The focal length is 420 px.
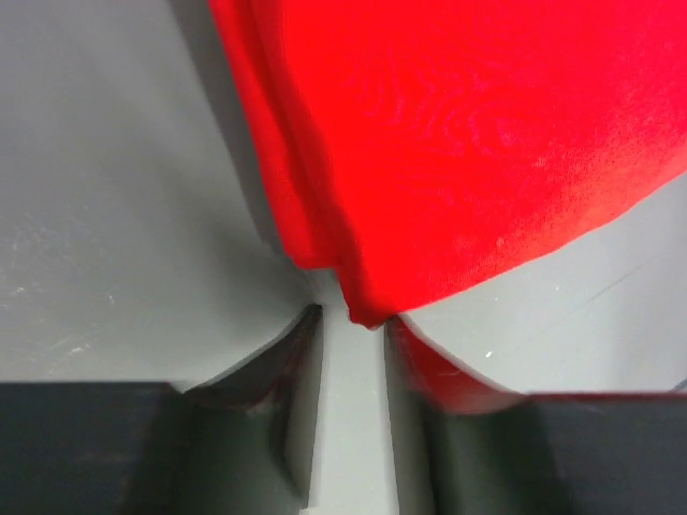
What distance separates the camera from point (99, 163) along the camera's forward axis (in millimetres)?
101

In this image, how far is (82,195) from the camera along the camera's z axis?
103mm

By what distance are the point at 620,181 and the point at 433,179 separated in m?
0.076

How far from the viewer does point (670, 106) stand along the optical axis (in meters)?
0.144

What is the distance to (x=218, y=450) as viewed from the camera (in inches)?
1.87

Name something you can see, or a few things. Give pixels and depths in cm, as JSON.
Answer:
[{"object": "red t-shirt", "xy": [451, 129], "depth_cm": 12.0}]

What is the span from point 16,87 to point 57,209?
0.028 m

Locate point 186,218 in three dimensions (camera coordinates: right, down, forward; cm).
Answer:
(-4.5, -1.1, 11.6)

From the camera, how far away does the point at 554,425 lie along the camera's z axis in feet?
0.105

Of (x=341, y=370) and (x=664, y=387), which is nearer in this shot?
(x=341, y=370)

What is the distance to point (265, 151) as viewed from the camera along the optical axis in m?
0.110

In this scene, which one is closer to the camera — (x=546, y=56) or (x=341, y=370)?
(x=546, y=56)

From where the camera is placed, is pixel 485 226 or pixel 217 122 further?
pixel 485 226

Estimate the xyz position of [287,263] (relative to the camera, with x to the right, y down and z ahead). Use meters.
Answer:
(-0.020, 0.002, 0.137)

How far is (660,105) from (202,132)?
0.150 metres

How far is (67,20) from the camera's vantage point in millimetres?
87

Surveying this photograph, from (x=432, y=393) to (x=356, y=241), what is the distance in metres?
0.059

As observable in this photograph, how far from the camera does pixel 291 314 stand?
147mm
